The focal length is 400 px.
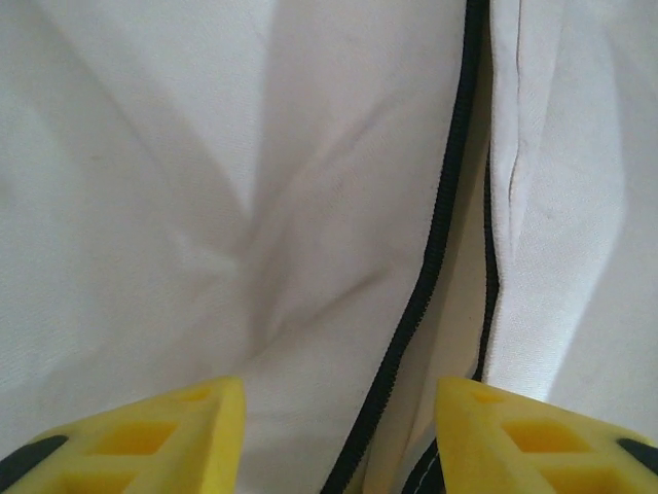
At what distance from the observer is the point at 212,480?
7.3 cm

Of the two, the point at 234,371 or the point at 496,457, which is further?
the point at 234,371

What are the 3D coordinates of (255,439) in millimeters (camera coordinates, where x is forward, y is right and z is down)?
(123, -24, 59)

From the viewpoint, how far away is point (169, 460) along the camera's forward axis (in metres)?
0.058

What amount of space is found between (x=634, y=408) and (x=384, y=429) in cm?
11.9

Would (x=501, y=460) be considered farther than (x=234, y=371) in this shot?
No

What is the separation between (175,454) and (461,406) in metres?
0.051

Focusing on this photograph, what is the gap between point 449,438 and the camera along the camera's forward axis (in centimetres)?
8.3

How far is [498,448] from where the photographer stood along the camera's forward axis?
6.1cm

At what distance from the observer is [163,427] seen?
0.232 feet

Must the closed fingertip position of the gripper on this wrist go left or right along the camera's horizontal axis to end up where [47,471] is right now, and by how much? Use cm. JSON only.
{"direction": "left", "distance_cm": 4.1}

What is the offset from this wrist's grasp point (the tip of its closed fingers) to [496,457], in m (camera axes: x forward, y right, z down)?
(-0.033, 0.023, -0.004)

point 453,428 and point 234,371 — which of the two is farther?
point 234,371

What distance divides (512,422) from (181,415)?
5.8 cm

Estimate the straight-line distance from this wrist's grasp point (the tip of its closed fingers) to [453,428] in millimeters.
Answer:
26

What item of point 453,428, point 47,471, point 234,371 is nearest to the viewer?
point 47,471

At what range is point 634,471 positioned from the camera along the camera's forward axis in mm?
55

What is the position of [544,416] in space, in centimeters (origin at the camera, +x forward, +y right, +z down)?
(7.0, 3.7, 3.0)

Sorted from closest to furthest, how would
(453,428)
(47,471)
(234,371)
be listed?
(47,471) < (453,428) < (234,371)

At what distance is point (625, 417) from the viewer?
0.567 feet

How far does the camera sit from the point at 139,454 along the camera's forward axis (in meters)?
0.066

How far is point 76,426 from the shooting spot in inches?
2.65

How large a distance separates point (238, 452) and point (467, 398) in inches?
2.02

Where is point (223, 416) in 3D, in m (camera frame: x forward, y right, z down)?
(0.078, -0.022, 0.033)

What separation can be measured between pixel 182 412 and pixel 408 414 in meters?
0.091

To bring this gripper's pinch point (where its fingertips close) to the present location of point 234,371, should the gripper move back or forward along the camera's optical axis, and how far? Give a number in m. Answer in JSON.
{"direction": "forward", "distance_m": 0.031}
